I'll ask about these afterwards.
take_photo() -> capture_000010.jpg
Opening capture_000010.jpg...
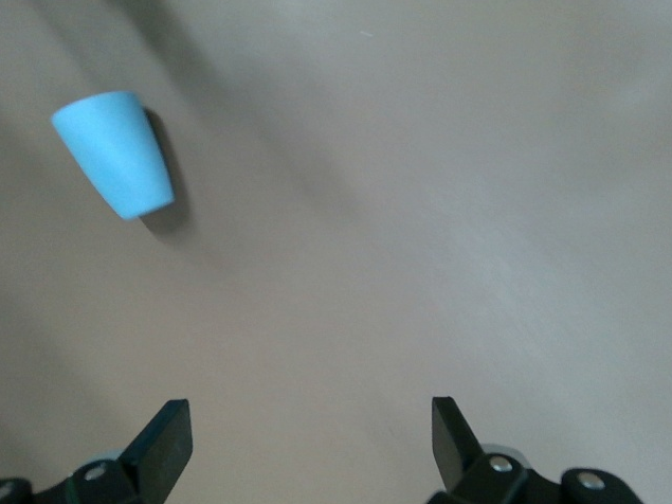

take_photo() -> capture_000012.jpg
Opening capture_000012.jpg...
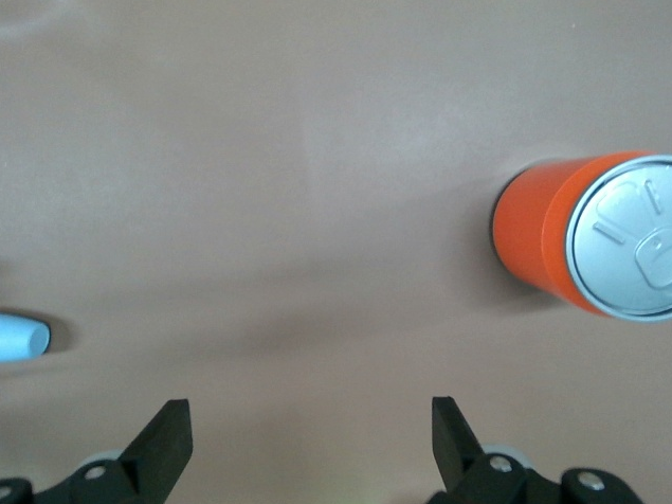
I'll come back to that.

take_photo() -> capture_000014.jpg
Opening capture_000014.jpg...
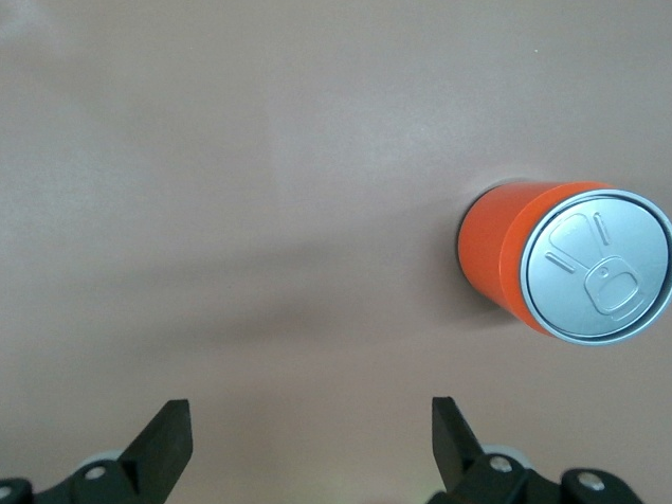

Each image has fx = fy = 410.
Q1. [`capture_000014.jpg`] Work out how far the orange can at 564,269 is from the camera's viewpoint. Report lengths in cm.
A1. 42.4 centimetres

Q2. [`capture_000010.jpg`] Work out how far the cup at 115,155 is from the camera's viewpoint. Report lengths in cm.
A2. 38.5 centimetres

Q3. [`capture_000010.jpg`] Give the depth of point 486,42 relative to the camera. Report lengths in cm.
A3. 37.5 centimetres

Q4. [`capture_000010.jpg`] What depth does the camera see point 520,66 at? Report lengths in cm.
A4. 37.6 centimetres

